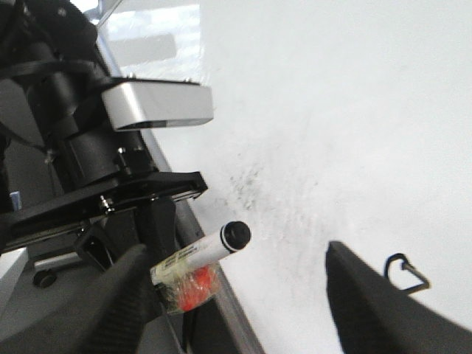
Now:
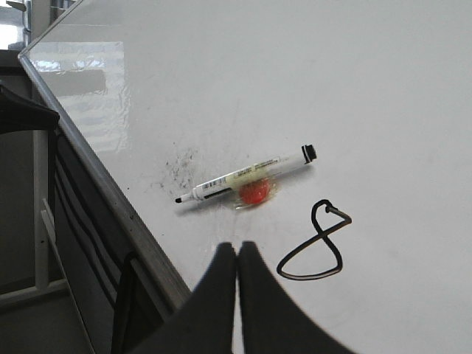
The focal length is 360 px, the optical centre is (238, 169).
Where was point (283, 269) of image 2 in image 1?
hidden
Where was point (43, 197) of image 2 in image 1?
hidden
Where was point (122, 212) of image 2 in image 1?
[188, 226]
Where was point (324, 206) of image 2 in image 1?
[400, 261]
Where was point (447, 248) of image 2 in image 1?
out of view
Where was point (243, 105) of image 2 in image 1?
[313, 120]
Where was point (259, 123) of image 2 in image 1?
[329, 145]
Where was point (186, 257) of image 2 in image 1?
[250, 287]
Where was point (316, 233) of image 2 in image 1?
hidden
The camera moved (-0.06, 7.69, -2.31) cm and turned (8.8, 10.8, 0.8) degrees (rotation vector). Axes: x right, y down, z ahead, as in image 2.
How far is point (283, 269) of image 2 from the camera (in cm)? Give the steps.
Same point in image 1: hidden, so can't triangulate
Depth by eye: about 27.9 cm
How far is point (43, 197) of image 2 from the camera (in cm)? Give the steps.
Same point in image 1: hidden, so can't triangulate
Depth by eye: about 101.5 cm
